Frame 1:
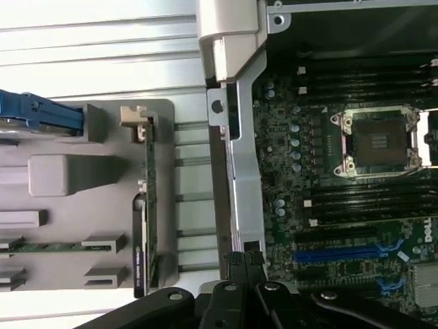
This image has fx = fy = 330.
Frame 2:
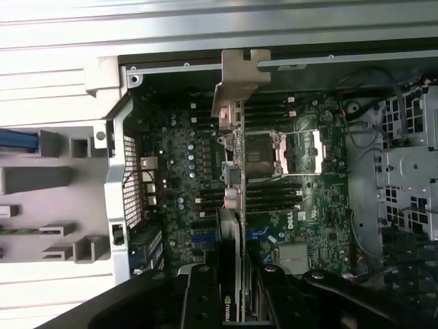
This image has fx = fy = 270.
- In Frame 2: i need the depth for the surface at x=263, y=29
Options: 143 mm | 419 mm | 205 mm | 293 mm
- 419 mm
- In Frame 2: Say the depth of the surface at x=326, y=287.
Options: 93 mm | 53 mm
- 93 mm
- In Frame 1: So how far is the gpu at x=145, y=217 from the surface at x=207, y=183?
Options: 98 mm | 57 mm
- 98 mm
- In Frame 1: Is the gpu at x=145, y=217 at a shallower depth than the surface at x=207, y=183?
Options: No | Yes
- Yes
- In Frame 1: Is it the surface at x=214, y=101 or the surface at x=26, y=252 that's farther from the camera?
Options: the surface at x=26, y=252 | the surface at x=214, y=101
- the surface at x=26, y=252
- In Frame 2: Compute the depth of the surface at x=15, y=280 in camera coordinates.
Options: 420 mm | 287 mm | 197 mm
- 420 mm
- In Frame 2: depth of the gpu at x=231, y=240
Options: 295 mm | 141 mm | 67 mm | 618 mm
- 141 mm
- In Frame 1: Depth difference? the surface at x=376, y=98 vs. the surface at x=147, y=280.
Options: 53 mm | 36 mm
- 53 mm
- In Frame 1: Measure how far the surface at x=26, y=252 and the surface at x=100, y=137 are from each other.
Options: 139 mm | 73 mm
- 139 mm
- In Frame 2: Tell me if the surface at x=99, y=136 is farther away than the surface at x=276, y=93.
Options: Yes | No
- No
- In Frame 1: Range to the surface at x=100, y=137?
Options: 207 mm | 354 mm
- 354 mm
